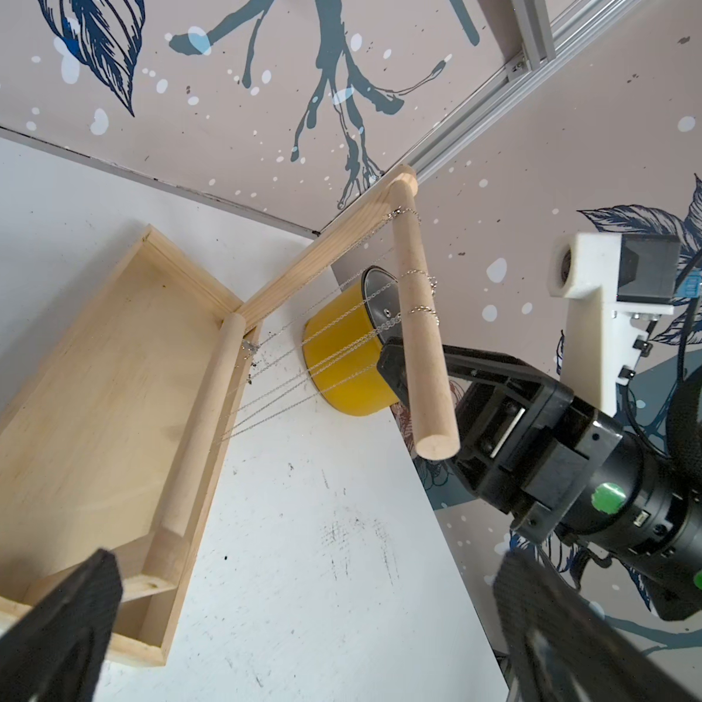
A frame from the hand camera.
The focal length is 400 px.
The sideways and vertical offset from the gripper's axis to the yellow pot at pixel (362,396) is 7.2 centimeters to the right and 19.7 centimeters down.
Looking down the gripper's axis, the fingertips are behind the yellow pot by 36.0 centimeters.
